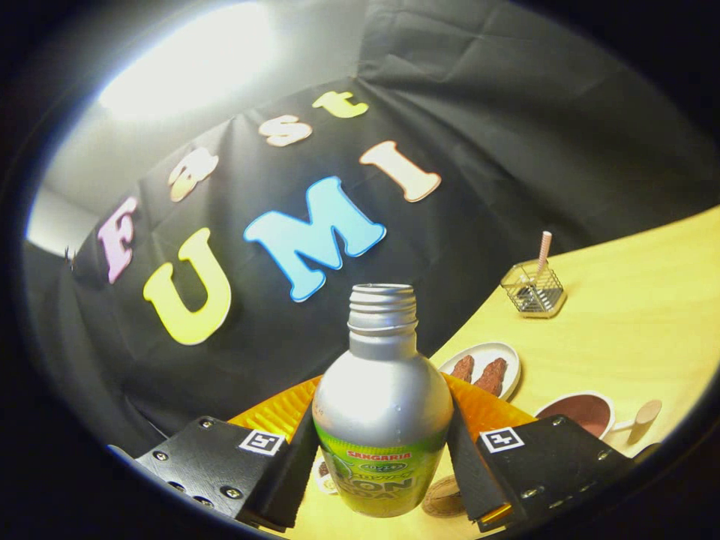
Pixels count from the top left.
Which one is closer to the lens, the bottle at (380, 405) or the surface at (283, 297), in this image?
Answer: The bottle at (380, 405) is closer.
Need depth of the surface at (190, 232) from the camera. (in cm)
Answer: It's about 63.3 cm away.
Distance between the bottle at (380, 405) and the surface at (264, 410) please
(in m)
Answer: Somewhere around 0.056 m.
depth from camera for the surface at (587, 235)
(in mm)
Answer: Maybe 538 mm.
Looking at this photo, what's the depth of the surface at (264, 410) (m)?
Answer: Maybe 0.090 m.
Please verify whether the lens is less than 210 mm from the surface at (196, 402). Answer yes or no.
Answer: no
